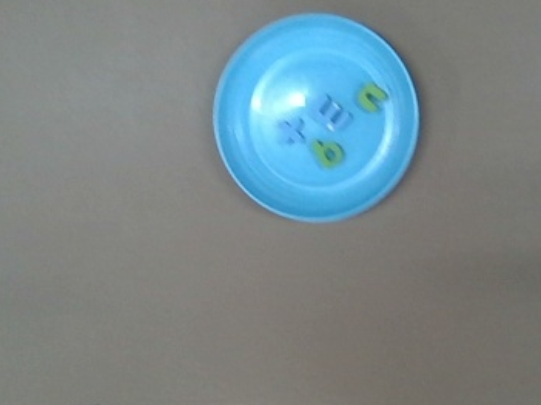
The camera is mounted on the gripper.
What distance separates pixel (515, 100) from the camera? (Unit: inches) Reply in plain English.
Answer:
It's roughly 22.4 in from the lens.
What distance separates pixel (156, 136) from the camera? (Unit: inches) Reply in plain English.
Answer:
It's roughly 25.1 in from the lens.
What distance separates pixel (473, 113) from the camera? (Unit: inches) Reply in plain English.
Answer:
It's roughly 22.8 in from the lens.
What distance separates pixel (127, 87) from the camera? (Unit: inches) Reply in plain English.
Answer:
It's roughly 25.0 in from the lens.
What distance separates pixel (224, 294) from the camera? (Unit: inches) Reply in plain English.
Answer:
It's roughly 25.5 in from the lens.
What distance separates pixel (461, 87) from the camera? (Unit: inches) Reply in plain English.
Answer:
It's roughly 22.7 in from the lens.
